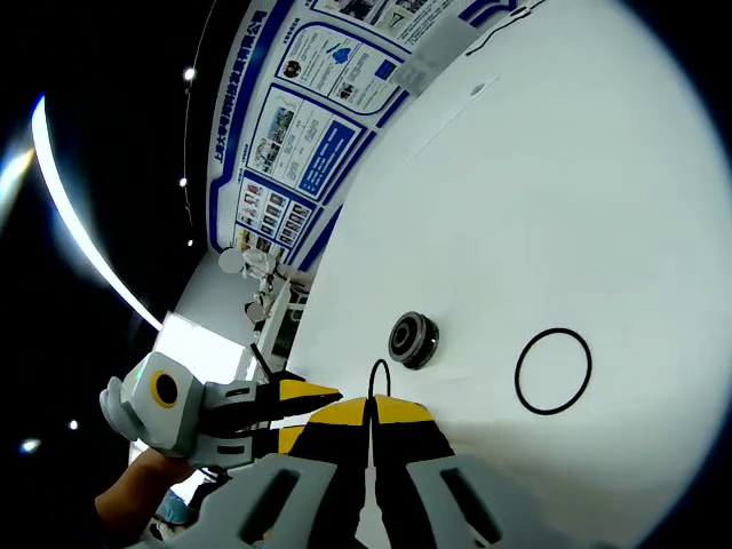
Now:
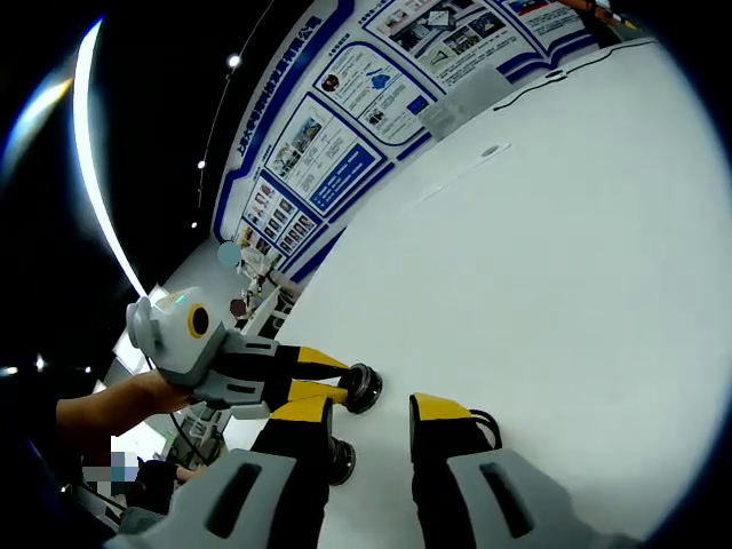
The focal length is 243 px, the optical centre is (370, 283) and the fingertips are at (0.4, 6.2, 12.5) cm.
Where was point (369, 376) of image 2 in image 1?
[425, 324]
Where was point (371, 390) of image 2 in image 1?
[429, 339]
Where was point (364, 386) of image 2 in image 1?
[420, 336]
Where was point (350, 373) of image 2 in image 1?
[402, 326]
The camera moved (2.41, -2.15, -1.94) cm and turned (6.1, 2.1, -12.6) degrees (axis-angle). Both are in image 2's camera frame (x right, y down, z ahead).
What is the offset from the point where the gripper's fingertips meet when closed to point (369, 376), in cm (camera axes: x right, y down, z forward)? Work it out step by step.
Match in image 1: (425, 324)
Lens distortion: small
With the camera's turn undone = (425, 324) rotated by (-6.1, -2.1, 12.6) degrees = (404, 361)
Disparity in x = 404 - 369 = 35 px
Pixels from centre = 404 - 370 = 34 px
Depth = (focal length · move right - pixels from centre · move ahead) / disparity = (243 · 2.41 - 34 · (-1.94)) / 35 = (585.63 - (-65.96)) / 35 = 651.59 / 35 = 18.6 cm
Right of the camera ≈ -0.1 cm
Down from the camera ≈ 7.6 cm
From the fingertips = (right, down, depth) - fingertips = (-0.1, 7.6, 18.6) - (0.4, 6.2, 12.5) = (-0.5, 1.4, 6.1) cm
Would the fingertips close on that exact spot? no
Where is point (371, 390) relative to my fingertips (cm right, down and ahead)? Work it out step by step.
Match in image 1: (429, 339)
Lens distortion: small
With the camera's turn undone = (429, 339) rotated by (-6.1, -2.1, 12.6) degrees = (405, 377)
Disparity in x = 405 - 371 = 34 px
Pixels from centre = 405 - 370 = 35 px
Depth = (focal length · move right - pixels from centre · move ahead) / disparity = (243 · 2.41 - 35 · (-1.94)) / 34 = (585.63 - (-67.9)) / 34 = 653.53 / 34 = 19.2 cm
Right of the camera ≈ 0.0 cm
Down from the camera ≈ 9.1 cm
From the fingertips = (right, down, depth) - fingertips = (0.0, 9.1, 19.2) - (0.4, 6.2, 12.5) = (-0.4, 2.9, 6.7) cm
Would the fingertips close on that exact spot? no
